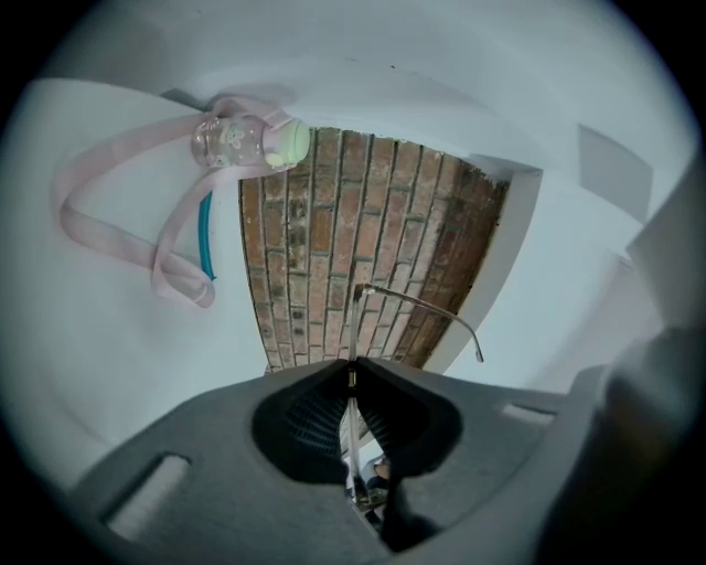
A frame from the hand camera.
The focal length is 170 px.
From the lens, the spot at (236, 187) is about 32.2 centimetres away.
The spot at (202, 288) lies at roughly 25.9 centimetres from the camera.
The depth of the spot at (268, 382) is 6.3 centimetres.
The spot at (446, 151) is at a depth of 31.4 centimetres.
